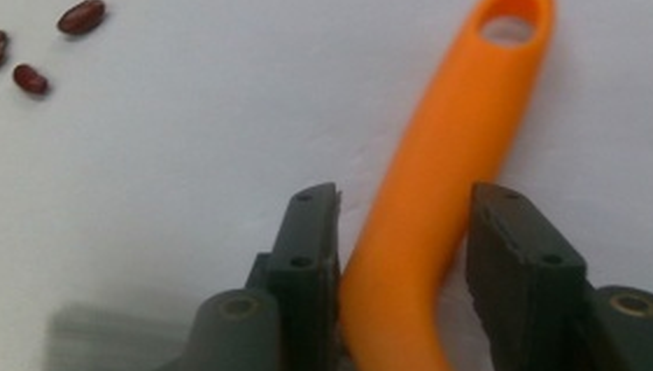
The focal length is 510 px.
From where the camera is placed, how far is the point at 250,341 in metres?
0.060

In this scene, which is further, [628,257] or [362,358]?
[628,257]

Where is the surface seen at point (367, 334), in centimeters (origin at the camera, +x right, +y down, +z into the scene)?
(0.7, 2.5, 8.3)

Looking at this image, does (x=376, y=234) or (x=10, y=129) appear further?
(x=10, y=129)

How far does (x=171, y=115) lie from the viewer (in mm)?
146

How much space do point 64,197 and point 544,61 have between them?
0.445ft

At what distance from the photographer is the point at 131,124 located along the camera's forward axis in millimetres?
146

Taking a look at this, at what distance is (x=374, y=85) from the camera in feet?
0.470

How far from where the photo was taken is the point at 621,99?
131mm

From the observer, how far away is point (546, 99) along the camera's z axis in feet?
0.441

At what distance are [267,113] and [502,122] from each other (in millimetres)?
66

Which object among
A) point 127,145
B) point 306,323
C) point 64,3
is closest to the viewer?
point 306,323

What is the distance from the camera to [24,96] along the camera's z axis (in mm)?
156

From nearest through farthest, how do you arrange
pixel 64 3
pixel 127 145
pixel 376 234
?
pixel 376 234 → pixel 127 145 → pixel 64 3

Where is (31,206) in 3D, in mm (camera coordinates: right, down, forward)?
(-76, 5, 135)

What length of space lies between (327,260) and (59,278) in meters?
0.081

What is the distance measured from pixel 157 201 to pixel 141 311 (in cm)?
2.8

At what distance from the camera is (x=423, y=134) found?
3.98 inches

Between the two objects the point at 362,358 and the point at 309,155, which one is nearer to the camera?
the point at 362,358

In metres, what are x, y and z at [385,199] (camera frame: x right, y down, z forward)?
(0.011, 0.003, 0.096)

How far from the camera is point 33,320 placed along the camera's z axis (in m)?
0.119

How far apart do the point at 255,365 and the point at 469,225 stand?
0.050 meters

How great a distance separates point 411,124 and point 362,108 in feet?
0.108
